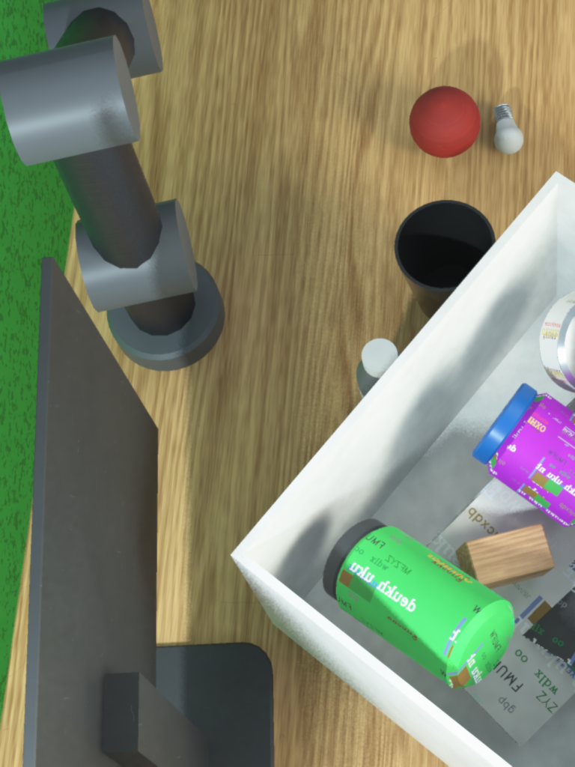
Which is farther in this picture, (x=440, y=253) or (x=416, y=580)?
(x=440, y=253)

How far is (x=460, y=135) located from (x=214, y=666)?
0.53 metres

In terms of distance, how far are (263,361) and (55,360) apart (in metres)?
0.46

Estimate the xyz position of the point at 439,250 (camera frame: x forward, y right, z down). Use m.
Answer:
(1.575, 0.138, -0.121)

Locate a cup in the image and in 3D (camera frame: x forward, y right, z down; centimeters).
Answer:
(441, 249), at (157.4, 14.0, -12.1)

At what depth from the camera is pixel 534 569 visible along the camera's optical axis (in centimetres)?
136.2

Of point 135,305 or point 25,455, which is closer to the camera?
point 135,305

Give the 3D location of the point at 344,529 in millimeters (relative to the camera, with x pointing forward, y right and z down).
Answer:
(1475, 49, 124)

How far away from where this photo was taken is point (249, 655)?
1.48 metres

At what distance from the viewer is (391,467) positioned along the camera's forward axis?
1.48m

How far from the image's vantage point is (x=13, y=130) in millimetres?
1277

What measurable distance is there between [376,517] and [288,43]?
0.50 metres

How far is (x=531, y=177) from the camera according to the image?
1.62m

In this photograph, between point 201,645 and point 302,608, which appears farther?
point 201,645

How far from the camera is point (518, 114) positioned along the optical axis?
5.413 ft

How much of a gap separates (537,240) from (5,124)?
815mm

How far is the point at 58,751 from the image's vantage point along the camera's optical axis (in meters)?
1.09

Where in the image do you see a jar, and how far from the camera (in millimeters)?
[419,602], 1299 millimeters

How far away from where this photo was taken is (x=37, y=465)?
1.11 metres
